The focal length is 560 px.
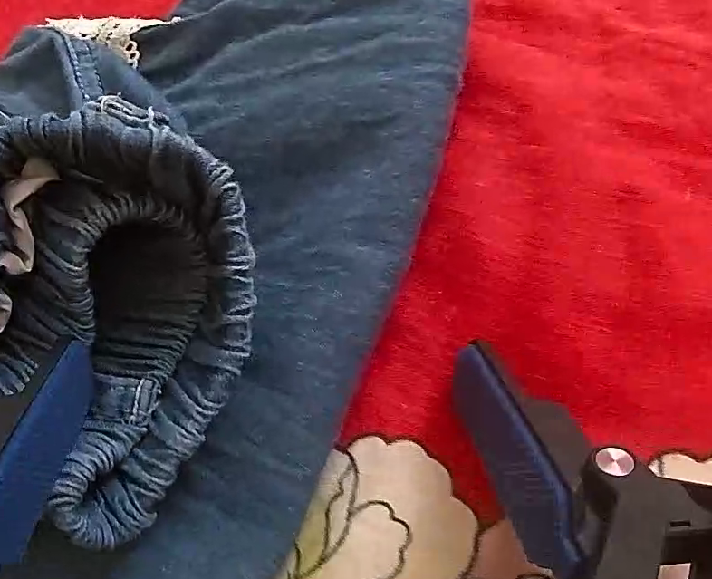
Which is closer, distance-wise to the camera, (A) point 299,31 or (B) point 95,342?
(B) point 95,342

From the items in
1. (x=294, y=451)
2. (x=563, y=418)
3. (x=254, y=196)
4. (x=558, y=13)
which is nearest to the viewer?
(x=563, y=418)

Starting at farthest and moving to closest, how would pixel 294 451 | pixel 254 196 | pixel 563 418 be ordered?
pixel 254 196 > pixel 294 451 > pixel 563 418

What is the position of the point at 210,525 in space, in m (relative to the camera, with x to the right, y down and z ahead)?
(-0.029, 0.051, 0.107)

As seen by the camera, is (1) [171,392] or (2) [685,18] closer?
(1) [171,392]

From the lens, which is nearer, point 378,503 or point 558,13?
point 378,503

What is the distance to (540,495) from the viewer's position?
0.079 metres

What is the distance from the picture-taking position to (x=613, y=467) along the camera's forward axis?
0.251 ft

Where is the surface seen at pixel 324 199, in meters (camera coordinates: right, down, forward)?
(-0.007, -0.021, 0.129)

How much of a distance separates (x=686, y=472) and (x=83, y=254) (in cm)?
12.8

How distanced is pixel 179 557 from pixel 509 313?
0.089 meters

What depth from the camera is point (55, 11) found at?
25.2 cm

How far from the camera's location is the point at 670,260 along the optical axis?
0.117 m

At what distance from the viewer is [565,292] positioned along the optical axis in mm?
121

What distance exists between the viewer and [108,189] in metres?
0.097

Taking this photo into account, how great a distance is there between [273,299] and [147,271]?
2.9 cm

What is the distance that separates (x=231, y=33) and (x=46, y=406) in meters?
0.121

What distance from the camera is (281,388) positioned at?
11.7cm

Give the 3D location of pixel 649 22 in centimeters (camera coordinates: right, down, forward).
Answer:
(10.0, -8.1, 14.9)

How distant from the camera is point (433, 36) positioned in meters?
0.136

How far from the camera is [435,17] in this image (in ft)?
0.452

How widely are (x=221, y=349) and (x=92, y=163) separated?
4.5 cm

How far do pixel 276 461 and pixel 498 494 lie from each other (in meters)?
0.045
